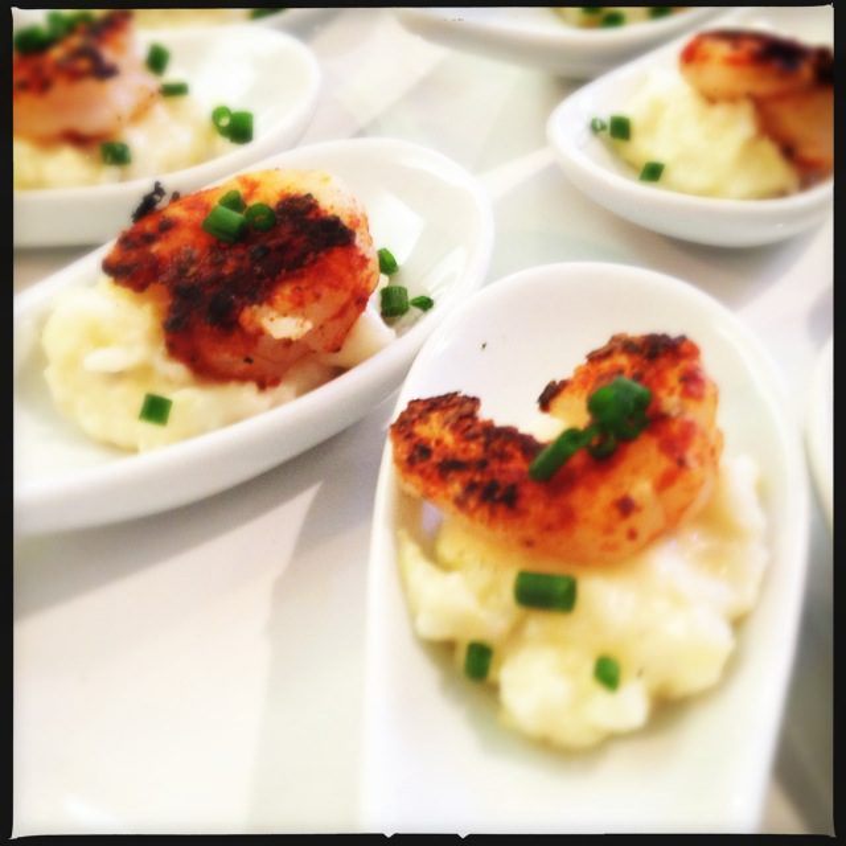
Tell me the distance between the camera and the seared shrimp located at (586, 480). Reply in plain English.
Maybe 15.5 centimeters.
